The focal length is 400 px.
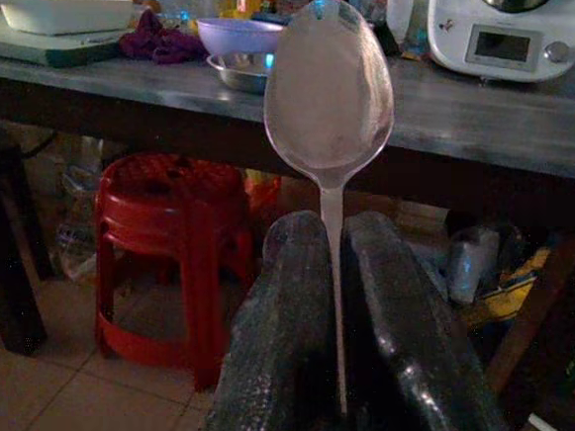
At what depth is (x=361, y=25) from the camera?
12.9 cm

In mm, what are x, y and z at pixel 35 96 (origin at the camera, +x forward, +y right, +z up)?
(552, -349, 165)

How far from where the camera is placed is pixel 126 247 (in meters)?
0.790

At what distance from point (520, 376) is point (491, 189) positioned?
33.6 centimetres

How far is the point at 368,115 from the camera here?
0.123m

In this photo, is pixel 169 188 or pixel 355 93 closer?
pixel 355 93

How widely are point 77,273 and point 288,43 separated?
1.228 meters

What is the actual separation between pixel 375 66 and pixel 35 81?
555mm

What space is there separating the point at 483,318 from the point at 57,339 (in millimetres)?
1056

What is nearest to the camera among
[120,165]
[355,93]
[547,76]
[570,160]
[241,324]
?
[241,324]

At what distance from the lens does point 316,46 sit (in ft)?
0.412

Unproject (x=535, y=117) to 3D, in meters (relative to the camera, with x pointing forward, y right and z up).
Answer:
(0.535, 0.338, 0.134)

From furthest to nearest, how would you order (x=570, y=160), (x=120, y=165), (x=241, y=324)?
(x=120, y=165) > (x=570, y=160) > (x=241, y=324)

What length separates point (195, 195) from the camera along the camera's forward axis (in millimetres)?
800

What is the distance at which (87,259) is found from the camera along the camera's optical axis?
45.54 inches

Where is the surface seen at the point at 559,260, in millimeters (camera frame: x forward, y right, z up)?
(515, 353, -58)

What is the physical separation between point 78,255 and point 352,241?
1.239 m

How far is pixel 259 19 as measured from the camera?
2.553 feet

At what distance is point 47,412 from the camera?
891mm

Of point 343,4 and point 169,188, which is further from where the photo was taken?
point 169,188

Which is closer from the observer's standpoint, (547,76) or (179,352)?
(547,76)

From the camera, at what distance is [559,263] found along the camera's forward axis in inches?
20.28

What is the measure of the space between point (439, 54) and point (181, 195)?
0.564 meters
